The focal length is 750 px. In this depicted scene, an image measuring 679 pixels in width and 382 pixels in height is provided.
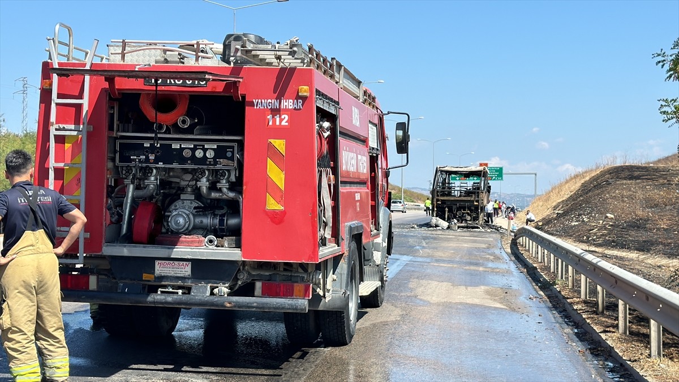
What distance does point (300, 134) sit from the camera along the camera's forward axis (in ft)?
21.5

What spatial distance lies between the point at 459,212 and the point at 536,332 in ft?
90.8

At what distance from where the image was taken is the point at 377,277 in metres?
10.2

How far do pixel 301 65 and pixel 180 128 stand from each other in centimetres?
134

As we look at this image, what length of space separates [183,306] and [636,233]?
19147mm

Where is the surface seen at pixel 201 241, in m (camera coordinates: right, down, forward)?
(-1.26, 0.47, 6.82)

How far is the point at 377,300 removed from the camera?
1079 centimetres

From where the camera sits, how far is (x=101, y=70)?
6.32 m

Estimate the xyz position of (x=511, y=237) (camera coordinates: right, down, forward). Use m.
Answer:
(7.22, 1.97, 31.39)

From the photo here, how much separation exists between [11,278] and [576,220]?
2593 cm

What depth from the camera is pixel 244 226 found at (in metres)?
6.57

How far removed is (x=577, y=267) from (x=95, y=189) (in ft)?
24.6

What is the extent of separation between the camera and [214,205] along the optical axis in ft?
23.9

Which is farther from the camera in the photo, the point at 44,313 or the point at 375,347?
the point at 375,347

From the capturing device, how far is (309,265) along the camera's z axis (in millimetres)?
6715

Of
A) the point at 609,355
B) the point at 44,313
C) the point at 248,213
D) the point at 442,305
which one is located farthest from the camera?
the point at 442,305

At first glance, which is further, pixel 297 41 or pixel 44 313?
pixel 297 41

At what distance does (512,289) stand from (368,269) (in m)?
4.51

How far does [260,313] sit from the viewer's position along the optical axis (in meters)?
10.2

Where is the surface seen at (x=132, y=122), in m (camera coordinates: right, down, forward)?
(-2.00, -0.66, 7.21)

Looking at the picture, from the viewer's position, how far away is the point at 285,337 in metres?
8.54

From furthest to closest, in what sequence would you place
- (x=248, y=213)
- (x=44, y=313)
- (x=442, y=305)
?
1. (x=442, y=305)
2. (x=248, y=213)
3. (x=44, y=313)
